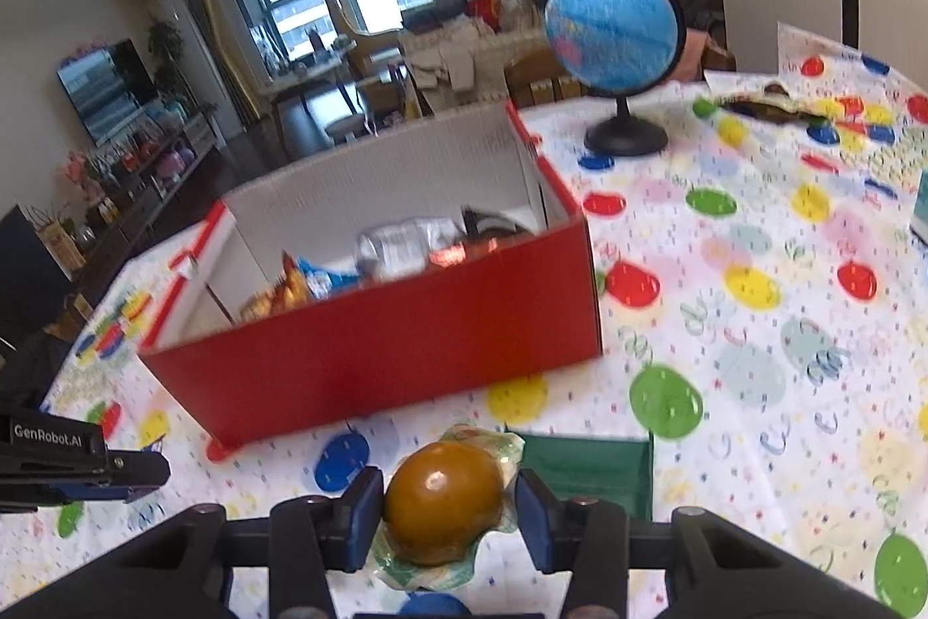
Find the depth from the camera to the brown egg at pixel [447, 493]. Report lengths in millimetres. Approximately 132 mm.
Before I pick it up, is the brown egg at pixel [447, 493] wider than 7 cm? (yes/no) No.
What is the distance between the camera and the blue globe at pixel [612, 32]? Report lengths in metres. Approximately 0.357 m.
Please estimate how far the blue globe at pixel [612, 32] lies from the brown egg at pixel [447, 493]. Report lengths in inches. Approximately 17.0 in.
